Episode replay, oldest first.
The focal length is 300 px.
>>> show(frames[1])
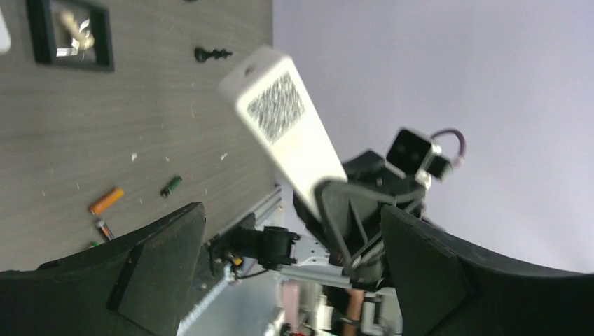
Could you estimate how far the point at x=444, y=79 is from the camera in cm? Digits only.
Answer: 76.6
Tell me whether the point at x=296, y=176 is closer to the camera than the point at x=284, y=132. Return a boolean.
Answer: false
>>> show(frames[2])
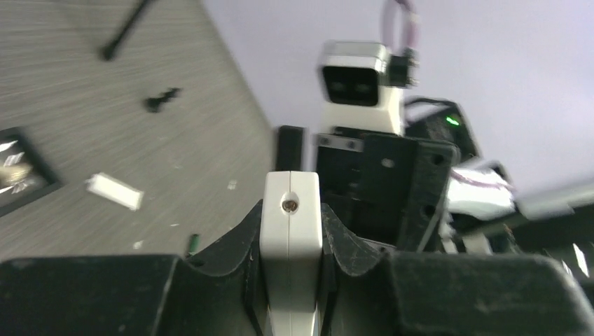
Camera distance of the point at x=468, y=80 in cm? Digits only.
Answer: 70.6
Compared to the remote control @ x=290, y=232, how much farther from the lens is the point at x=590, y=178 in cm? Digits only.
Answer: 64.5
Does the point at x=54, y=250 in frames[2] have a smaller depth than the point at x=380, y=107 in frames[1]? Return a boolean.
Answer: true
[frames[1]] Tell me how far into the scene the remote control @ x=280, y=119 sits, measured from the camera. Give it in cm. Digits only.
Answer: 14.8
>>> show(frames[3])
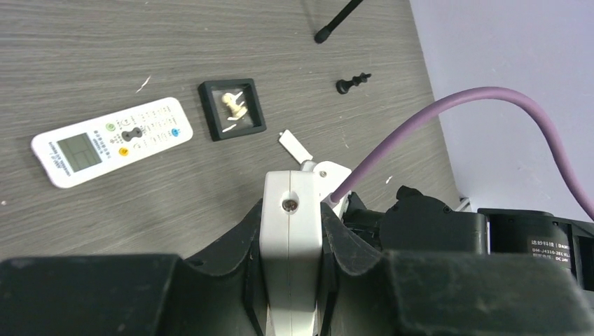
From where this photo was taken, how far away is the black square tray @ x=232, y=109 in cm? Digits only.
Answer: 37.3
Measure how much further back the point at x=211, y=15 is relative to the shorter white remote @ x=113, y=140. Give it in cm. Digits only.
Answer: 10.8
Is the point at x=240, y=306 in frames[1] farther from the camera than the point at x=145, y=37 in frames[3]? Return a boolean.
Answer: true
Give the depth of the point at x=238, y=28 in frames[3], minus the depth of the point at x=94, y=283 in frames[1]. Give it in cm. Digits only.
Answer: 34.1
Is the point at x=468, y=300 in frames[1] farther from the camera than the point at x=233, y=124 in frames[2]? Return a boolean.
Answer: false
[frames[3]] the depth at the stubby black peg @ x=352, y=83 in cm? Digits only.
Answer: 50.9
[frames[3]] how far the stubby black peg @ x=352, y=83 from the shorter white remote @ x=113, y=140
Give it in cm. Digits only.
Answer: 37.0
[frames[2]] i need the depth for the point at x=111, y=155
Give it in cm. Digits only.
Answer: 38.6
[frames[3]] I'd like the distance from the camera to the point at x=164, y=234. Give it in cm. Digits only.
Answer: 31.6
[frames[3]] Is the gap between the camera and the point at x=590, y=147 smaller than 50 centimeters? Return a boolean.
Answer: false
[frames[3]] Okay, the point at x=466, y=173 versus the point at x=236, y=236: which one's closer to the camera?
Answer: point at x=236, y=236
